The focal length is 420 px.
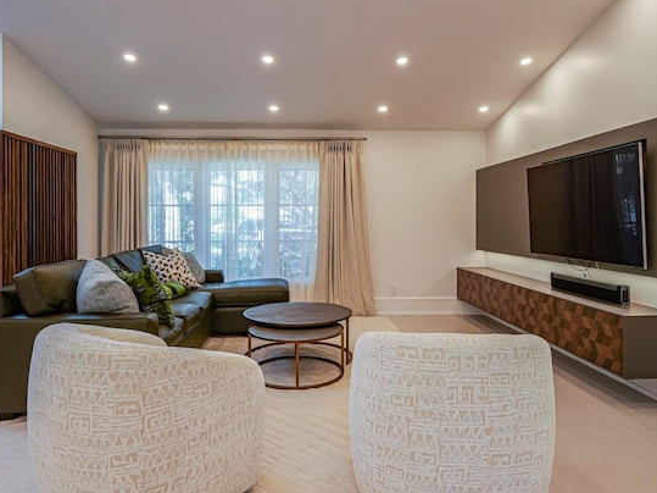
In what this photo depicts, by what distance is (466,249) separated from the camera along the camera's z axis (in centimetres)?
580

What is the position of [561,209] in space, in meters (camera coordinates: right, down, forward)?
(2.10, -0.34, 3.81)

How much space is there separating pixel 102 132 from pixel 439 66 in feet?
14.0

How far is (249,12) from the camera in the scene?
11.2 feet

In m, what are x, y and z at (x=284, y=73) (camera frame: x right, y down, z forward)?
(-0.45, -1.77, 4.29)

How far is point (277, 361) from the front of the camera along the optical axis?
3702 mm

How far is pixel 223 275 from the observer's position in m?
5.34

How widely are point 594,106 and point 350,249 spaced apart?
3.03 m

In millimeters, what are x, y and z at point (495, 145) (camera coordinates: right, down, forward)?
(2182, -1315, 5492)

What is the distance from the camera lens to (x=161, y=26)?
3521mm

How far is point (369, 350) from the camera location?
5.30 ft

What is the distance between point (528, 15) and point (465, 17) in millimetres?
520

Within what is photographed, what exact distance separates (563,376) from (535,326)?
19.2 inches

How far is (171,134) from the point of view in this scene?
553 centimetres

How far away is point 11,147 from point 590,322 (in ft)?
16.1

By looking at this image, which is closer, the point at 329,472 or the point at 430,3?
the point at 329,472

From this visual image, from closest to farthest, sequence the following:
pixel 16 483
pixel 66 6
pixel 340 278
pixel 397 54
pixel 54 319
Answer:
pixel 16 483, pixel 54 319, pixel 66 6, pixel 397 54, pixel 340 278

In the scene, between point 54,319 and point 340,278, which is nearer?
point 54,319

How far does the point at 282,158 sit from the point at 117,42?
92.5 inches

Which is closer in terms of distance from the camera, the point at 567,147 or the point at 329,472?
the point at 329,472

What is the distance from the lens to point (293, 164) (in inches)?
220

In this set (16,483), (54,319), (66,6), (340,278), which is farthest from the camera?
(340,278)

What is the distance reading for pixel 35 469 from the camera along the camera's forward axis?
158 centimetres
